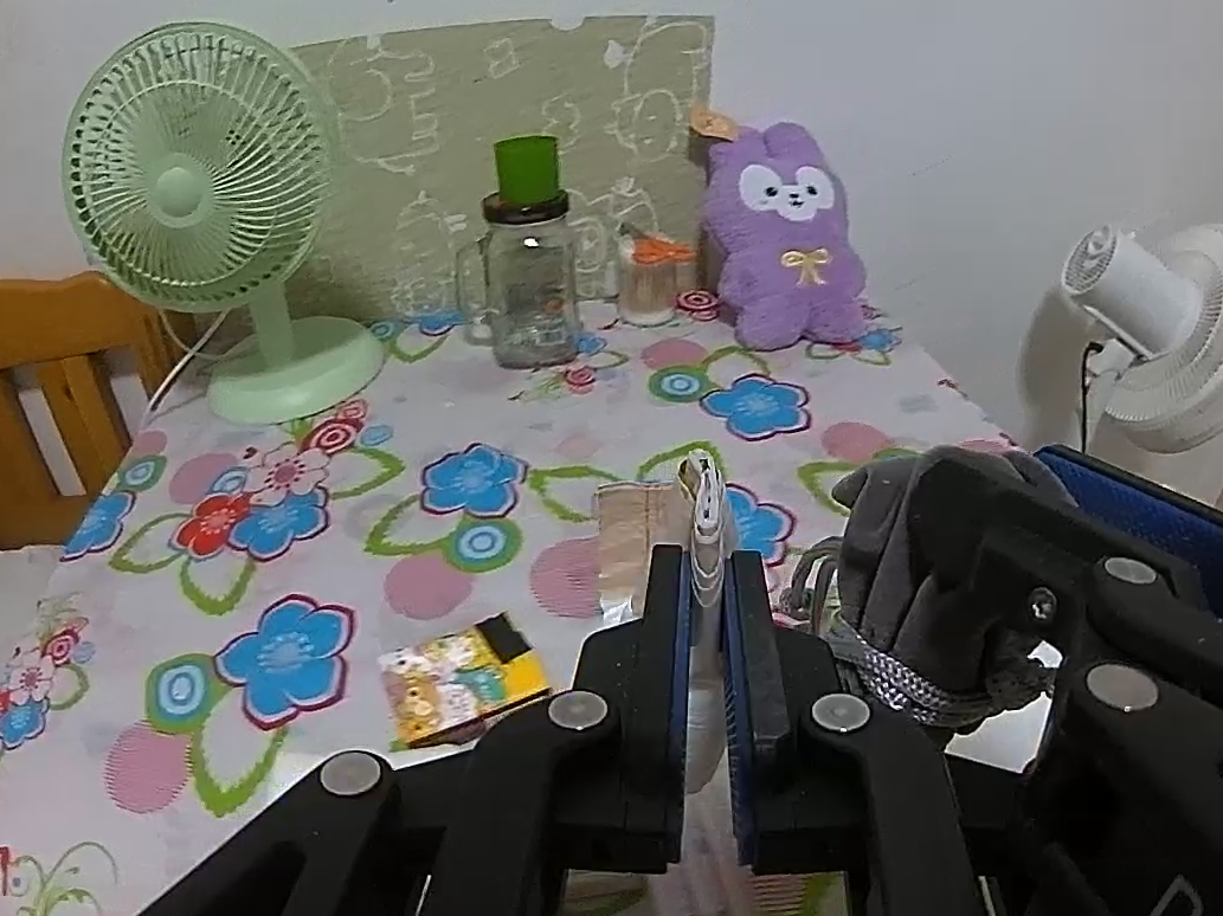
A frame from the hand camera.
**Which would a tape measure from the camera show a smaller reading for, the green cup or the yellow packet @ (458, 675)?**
the yellow packet

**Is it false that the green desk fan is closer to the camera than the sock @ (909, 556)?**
yes

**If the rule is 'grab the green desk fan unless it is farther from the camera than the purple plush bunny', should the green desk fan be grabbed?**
yes

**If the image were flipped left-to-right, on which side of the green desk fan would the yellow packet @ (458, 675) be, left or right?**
left

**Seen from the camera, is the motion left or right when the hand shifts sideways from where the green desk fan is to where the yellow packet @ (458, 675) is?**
right

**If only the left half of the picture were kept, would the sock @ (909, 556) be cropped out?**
yes

